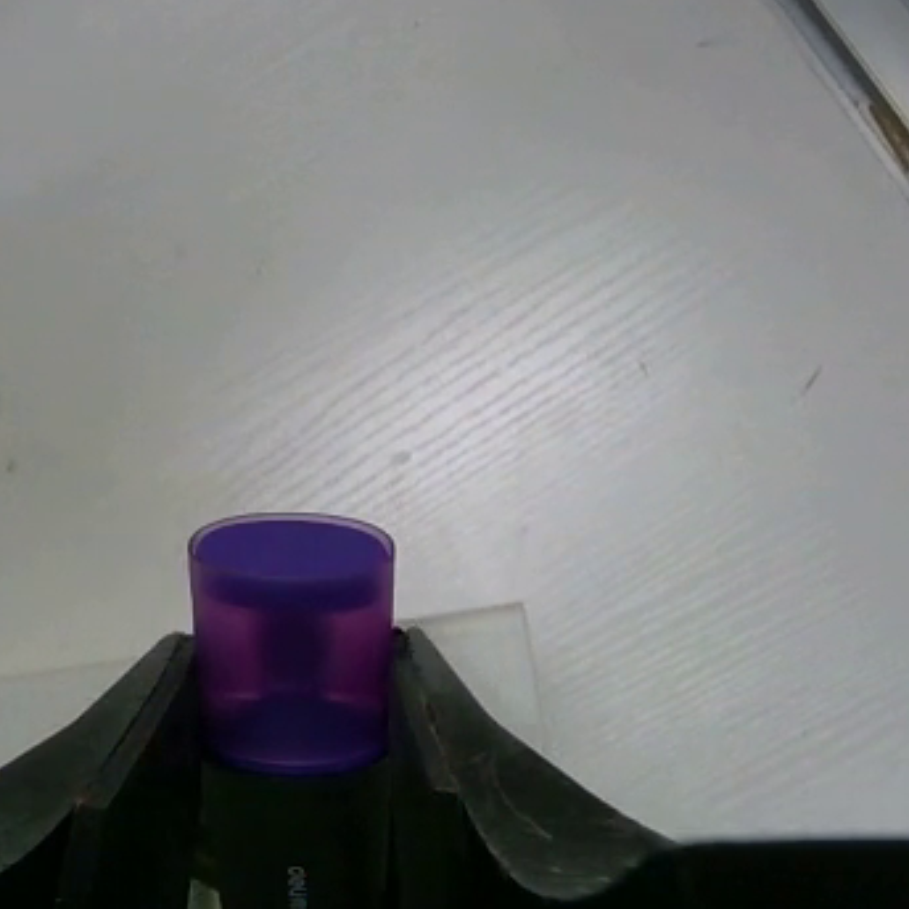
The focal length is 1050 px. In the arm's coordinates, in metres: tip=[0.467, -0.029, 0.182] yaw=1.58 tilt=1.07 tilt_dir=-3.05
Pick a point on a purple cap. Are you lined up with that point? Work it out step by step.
Purple cap: at (291, 593)
Going straight down, the gripper lands at: (299, 655)
Offset right in the picture ≈ 0.004 m
Offset up in the picture ≈ 0.005 m
Picture right, in the arm's axes = (cos(yaw), sin(yaw)) = (cos(1.58), sin(1.58)) = (-0.009, 1.000)
Picture up, in the arm's axes = (-sin(yaw), cos(yaw)) = (-1.000, -0.009)
Move = offset right × picture right + offset up × picture up = 0.004 × (-0.009, 1.000) + 0.005 × (-1.000, -0.009) = (-0.005, 0.004) m
Target = tip + move = (0.467, -0.029) + (-0.005, 0.004) = (0.462, -0.025) m
Distance to move = √((-0.005)² + 0.004²) = 0.006 m
Lined up (within 0.02 m)? 0.006 < 0.02, so yes
